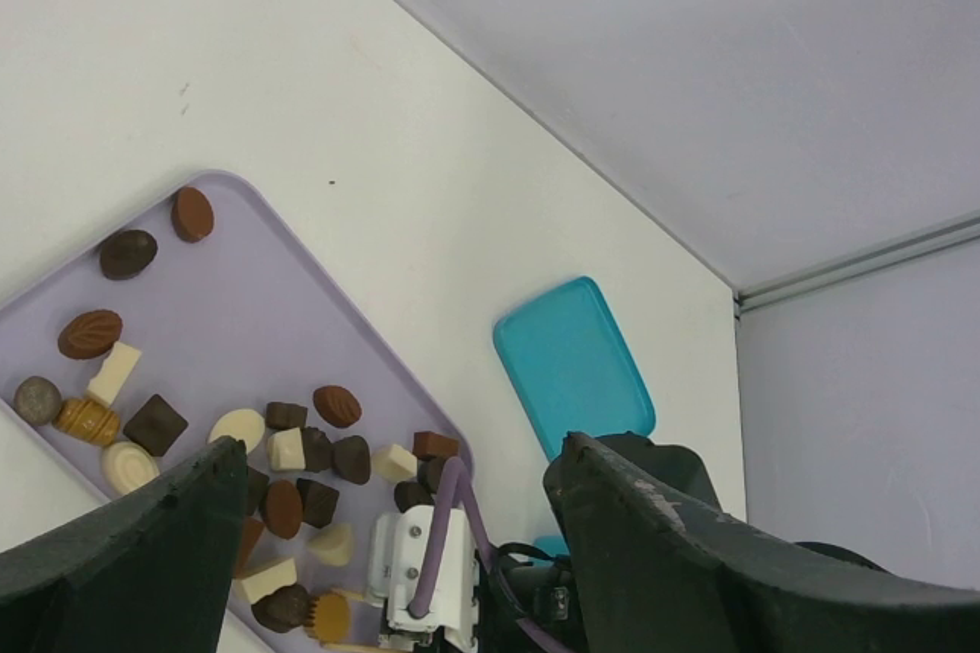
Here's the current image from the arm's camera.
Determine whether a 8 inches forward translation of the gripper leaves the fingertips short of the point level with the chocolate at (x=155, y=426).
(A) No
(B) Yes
A
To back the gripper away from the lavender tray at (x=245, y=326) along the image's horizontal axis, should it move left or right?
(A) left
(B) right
B
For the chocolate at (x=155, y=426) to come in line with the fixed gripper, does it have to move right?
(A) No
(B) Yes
B
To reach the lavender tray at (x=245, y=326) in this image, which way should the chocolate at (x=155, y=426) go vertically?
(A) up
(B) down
A
